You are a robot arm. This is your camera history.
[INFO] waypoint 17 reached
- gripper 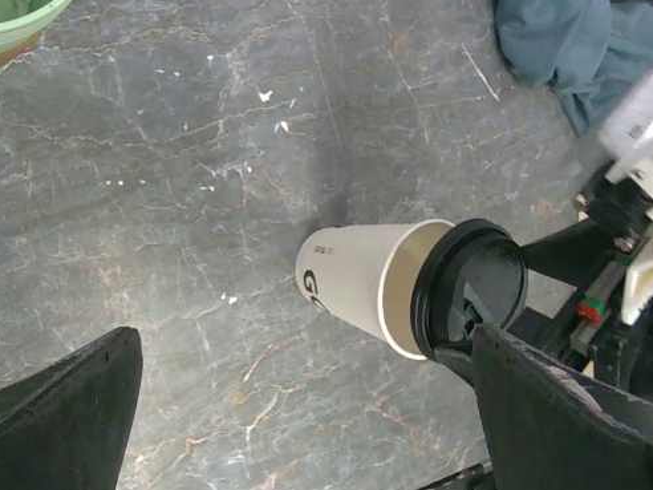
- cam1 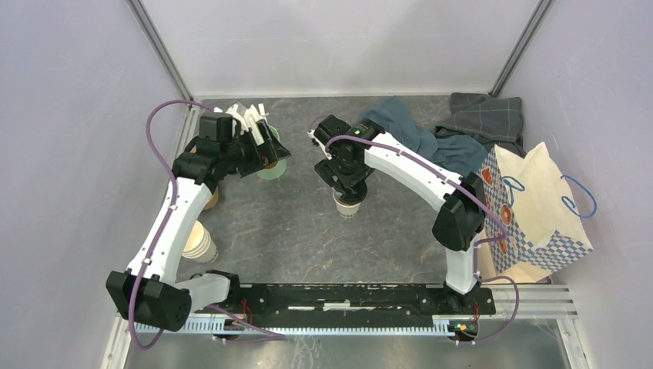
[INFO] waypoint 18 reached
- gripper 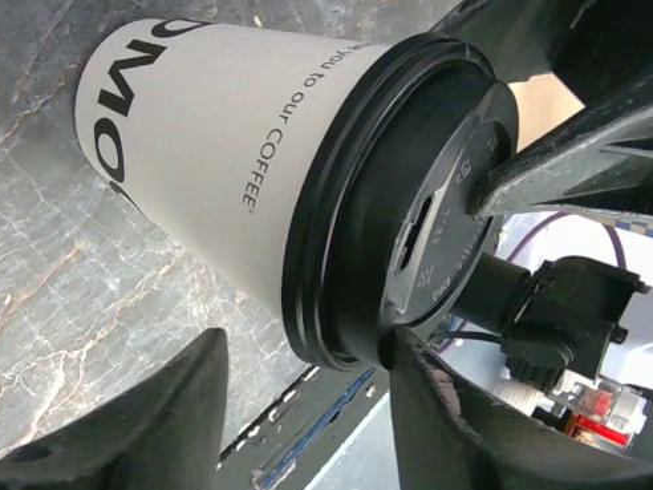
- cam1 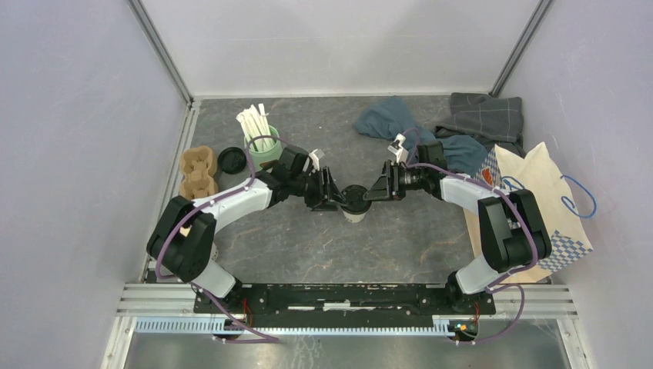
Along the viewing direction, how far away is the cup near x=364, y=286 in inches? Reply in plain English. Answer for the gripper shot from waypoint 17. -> 13.7 inches, roughly.
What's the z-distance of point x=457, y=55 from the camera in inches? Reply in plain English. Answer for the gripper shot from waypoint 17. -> Somewhere near 20.1 inches.
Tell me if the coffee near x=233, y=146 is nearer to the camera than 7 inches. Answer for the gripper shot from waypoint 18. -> Yes.
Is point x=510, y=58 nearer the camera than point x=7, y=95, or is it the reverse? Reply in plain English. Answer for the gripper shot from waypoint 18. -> That would be point x=7, y=95.
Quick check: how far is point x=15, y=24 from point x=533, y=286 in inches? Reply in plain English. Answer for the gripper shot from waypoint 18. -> It's about 16.3 inches.
